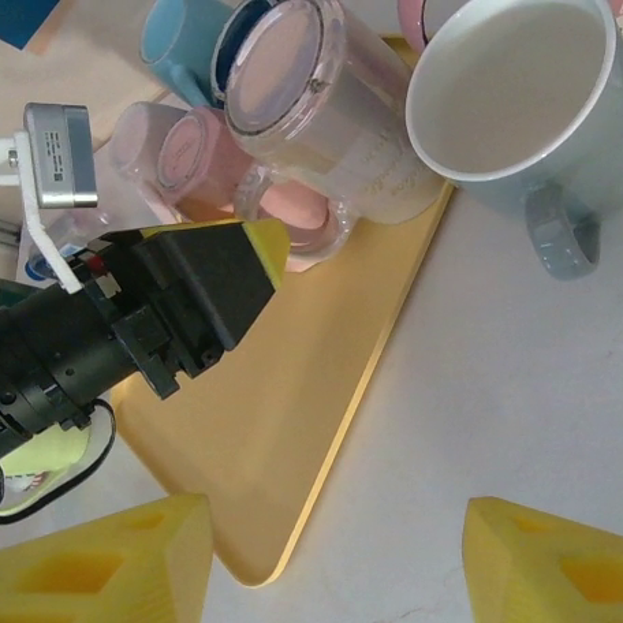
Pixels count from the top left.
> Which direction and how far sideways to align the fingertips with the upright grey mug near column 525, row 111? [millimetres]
71 millimetres to the right to line up with the upright grey mug near column 525, row 111.
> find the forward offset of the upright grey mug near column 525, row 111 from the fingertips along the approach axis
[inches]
Close to 5.9 inches.
